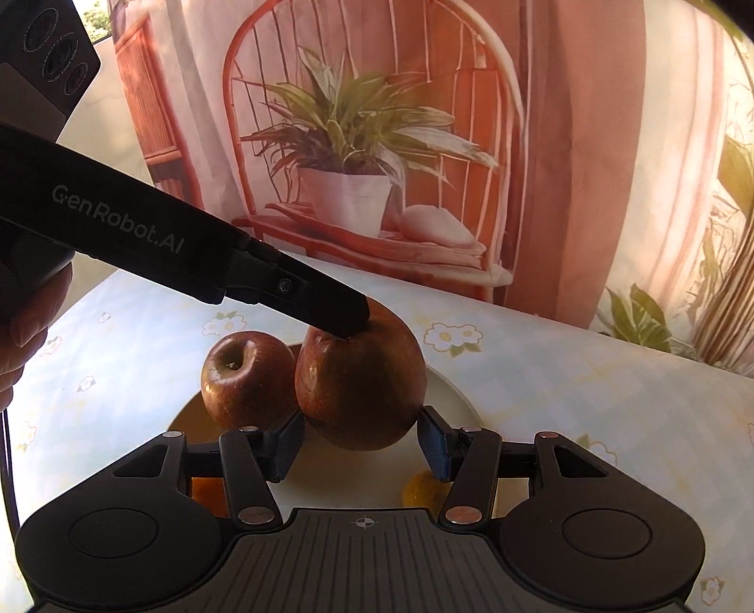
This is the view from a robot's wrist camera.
Q1. I need the image direction: is the large red apple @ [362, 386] up or down from the small yellow fruit @ [428, 492] in this shot?
A1. Up.

Q2. Does the large red apple measure wider than 0.8 inches? Reply YES or NO.
A2. YES.

